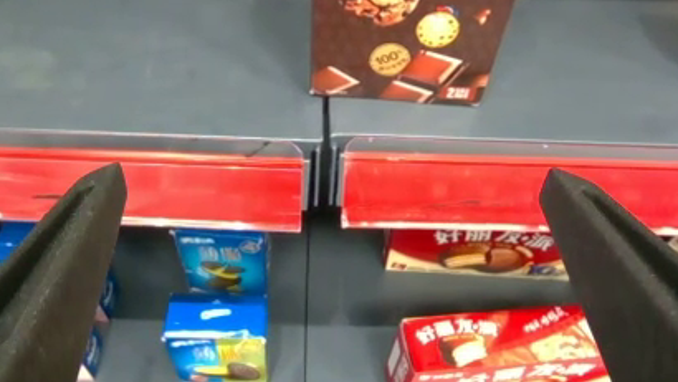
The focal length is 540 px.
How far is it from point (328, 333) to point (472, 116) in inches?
15.51

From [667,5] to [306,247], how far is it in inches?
17.78

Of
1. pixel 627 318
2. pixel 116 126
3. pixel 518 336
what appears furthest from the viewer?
pixel 518 336

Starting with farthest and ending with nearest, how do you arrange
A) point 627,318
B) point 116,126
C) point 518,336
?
point 518,336, point 116,126, point 627,318

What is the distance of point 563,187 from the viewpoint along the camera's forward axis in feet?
0.393

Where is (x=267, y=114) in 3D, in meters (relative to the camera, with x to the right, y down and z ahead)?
(-0.039, -0.041, 0.291)

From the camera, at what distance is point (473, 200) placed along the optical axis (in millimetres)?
291

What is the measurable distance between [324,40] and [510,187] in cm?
12.1

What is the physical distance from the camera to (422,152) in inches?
11.39

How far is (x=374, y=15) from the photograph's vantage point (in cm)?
26.6

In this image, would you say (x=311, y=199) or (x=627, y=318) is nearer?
(x=627, y=318)

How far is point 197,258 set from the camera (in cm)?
56.7

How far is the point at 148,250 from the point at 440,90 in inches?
18.53

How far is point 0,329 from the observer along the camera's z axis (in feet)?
0.250

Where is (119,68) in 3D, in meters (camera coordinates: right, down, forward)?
(-0.126, -0.070, 0.303)

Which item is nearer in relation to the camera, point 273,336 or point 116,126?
point 116,126

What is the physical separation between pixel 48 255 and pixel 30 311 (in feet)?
0.045

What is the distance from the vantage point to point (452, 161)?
282 millimetres

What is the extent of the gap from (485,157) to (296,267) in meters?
0.421

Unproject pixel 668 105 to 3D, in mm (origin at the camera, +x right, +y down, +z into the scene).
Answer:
(174, -46, 300)

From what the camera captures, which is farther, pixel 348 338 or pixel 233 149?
pixel 348 338

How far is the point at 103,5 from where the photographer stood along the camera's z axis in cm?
33.8

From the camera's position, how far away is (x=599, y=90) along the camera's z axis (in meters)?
0.307
